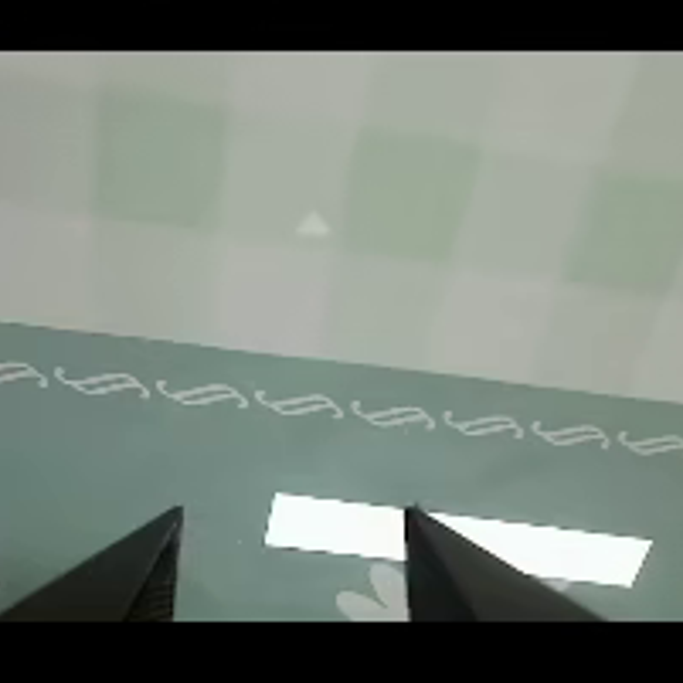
- Please report the distance between the lens and the spot at pixel (470, 96).
A) 35 cm B) 18 cm C) 25 cm D) 13 cm
- C)
- closer to camera: the spot at pixel (42, 596) or the spot at pixel (134, 107)?
A) the spot at pixel (42, 596) B) the spot at pixel (134, 107)
- A)
- Which is farther from the spot the photo was taken from, the spot at pixel (643, 440) or the spot at pixel (147, 297)?
A) the spot at pixel (643, 440) B) the spot at pixel (147, 297)
- A)
- Give an estimate of the distance between the spot at pixel (42, 596) and the spot at pixel (134, 107).
A) 16 cm B) 26 cm
- A)
- How far is the spot at pixel (654, 484) from me, looking through this camera?
A) 32 cm B) 63 cm
- A)
- What's the camera's distance to the spot at pixel (202, 470)?
A) 29 cm B) 86 cm C) 50 cm
- A)
